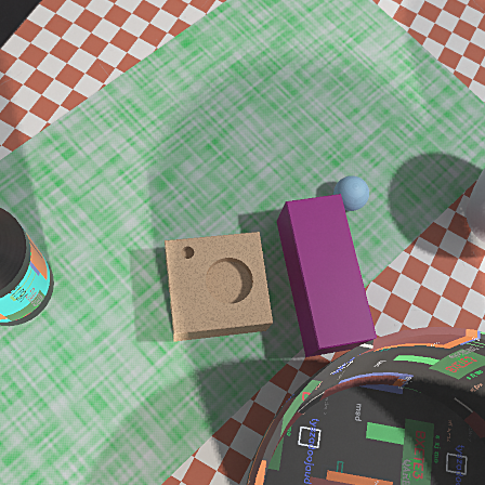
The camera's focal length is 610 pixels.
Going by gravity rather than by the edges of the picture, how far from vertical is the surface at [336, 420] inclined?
90 deg.
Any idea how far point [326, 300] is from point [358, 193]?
9cm.
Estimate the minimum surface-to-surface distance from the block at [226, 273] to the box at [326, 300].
2cm.
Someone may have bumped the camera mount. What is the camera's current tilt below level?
71 deg.
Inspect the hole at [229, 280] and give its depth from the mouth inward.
1cm.
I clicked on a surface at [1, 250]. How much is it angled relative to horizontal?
57 deg.
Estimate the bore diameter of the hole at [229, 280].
3cm.
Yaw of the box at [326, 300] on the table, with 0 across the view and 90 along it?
79 deg.
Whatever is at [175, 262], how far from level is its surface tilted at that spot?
0 deg.
